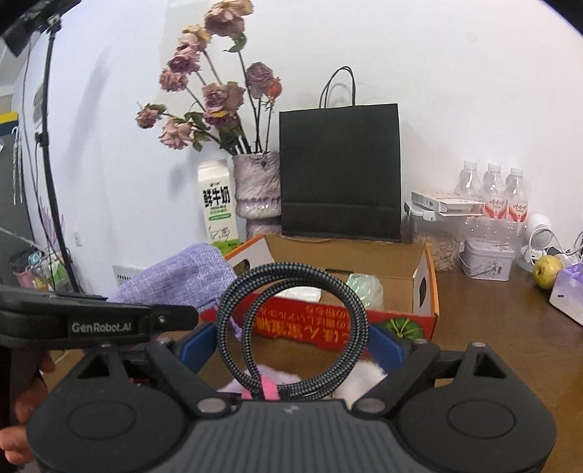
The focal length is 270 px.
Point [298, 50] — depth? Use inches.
Somewhere near 20.3 in.
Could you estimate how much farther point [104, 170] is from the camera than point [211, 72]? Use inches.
Close to 11.9 in.
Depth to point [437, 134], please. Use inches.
19.4 in from the camera.
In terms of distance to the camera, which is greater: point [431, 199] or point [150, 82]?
Point [150, 82], it's more distant.
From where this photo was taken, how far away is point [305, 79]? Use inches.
Approximately 21.4 in.
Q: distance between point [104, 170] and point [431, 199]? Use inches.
They're about 47.0 in apart.
